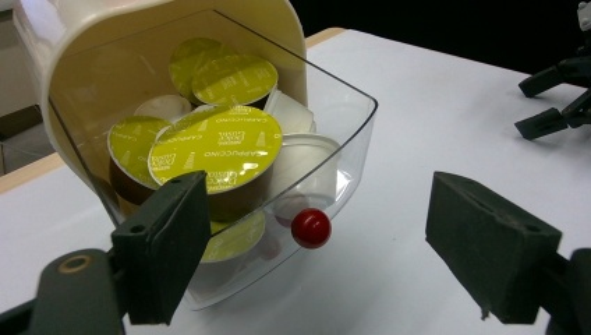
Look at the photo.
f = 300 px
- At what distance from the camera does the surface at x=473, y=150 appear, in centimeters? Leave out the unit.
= 33.5
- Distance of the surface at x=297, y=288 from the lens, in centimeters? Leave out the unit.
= 24.3
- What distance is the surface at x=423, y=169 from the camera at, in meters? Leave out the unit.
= 0.323
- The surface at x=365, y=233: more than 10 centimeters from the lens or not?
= yes
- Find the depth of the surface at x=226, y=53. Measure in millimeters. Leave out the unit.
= 208
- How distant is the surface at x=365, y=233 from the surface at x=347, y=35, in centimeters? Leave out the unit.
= 47.8
